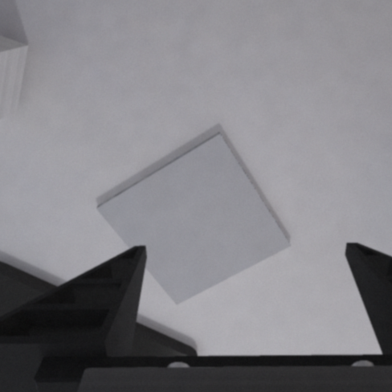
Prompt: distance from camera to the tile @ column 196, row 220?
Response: 8.7 in

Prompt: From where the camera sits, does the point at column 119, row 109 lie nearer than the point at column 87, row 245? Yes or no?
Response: yes

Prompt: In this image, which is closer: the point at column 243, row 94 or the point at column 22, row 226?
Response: the point at column 243, row 94

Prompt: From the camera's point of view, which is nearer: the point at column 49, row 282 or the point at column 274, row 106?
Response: the point at column 274, row 106

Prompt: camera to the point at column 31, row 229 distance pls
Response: 9.0 in

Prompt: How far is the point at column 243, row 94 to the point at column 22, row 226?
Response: 5.5 in

